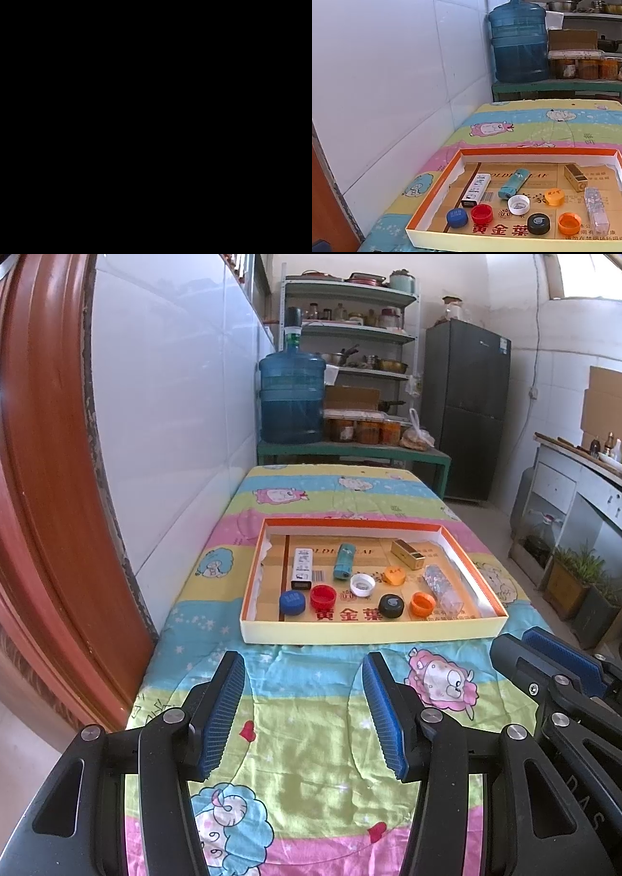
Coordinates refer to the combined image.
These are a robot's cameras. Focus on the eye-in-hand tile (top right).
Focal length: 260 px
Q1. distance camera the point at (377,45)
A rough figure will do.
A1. It's 443 mm away.

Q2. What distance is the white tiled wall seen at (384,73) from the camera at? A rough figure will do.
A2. I'd estimate 464 mm.

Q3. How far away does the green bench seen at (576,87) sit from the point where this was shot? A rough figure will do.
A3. The green bench seen at (576,87) sits about 1092 mm away.

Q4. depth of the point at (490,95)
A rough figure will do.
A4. I'd say 1178 mm.

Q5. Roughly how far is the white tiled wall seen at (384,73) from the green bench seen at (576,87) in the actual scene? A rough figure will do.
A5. Around 900 mm, point to point.

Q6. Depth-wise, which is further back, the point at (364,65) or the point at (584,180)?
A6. The point at (364,65), by depth.

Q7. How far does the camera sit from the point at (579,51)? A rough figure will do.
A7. I'd say 1131 mm.

